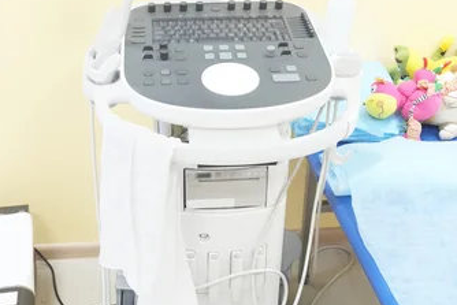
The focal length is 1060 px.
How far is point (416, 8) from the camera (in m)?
2.66
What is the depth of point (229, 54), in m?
2.06
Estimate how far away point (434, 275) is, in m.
2.12
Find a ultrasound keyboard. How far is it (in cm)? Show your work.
Pixel: (225, 40)
Endpoints: (126, 48), (329, 62)
Size in the image = sqrt((329 - 126)^2 + (62 - 48)^2) = 203 px
Actual size ≈ 39.9 cm
Distance = focal length * actual size / size in the image = 1060 * 39.9 / 203 = 208.3 cm
